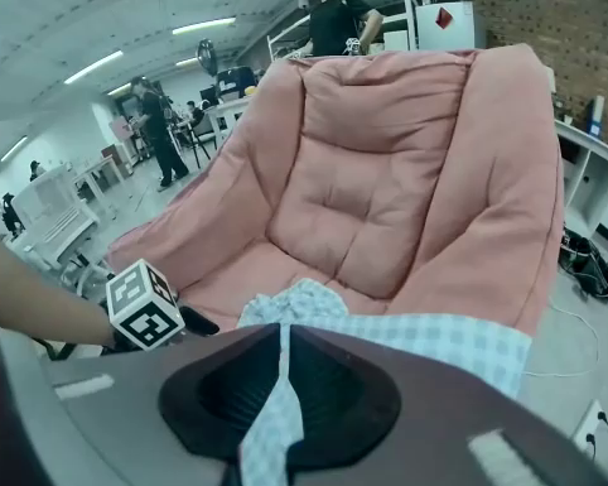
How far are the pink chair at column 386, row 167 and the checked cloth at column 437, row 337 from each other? The distance from the pink chair at column 386, row 167 to the checked cloth at column 437, row 337 is 31.7 cm.
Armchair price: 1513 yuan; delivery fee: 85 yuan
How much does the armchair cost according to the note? 1513 yuan
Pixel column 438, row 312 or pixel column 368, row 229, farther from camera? Seen from the camera, of pixel column 438, row 312 and pixel column 368, row 229 the further one is pixel column 368, row 229.
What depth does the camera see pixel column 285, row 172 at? From the viewpoint of this photo, pixel column 285, row 172 is 47.2 cm away.
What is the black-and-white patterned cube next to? The patterned cube is next to a gloved hand, at the end of a bare forearm.
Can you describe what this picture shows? A gripper holds a checked cloth in front of a padded armchair, with people and desks in a large room behind it.
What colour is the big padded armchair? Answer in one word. Pink
